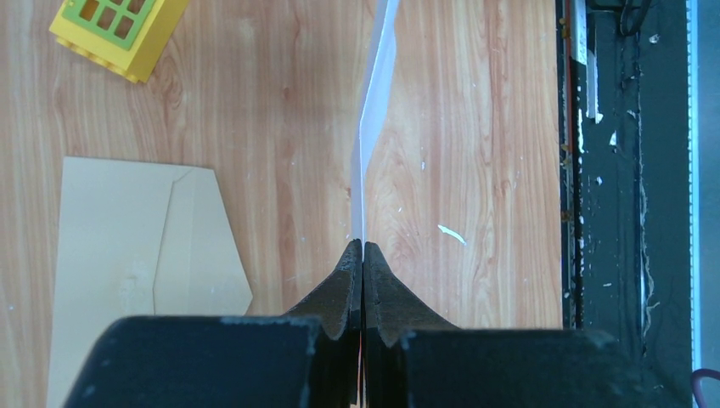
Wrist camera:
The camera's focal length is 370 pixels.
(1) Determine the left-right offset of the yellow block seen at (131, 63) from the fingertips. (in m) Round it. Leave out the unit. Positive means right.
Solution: -0.18
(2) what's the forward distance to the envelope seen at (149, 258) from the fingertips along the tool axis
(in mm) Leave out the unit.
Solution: 85
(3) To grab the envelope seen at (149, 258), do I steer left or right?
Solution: left
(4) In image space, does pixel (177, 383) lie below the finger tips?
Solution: yes
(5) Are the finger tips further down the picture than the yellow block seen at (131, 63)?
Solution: yes
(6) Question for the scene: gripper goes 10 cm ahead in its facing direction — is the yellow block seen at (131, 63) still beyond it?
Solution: yes
